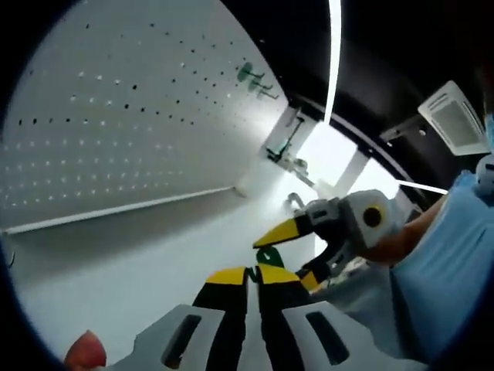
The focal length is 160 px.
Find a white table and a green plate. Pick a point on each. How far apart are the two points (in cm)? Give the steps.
White table: pixel (153, 263), depth ≈ 19.3 cm
Green plate: pixel (268, 255), depth ≈ 14.5 cm
Offset in the image plane ≈ 16.5 cm
Depth offset = 19.3 − 14.5 = 4.8 cm
Straight-line distance = √(offset in the image plane² + depth offset²) = √(16.5² + 4.8²) = 17.2 cm
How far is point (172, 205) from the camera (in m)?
0.331
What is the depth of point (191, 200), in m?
0.390
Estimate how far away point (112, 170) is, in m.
0.174
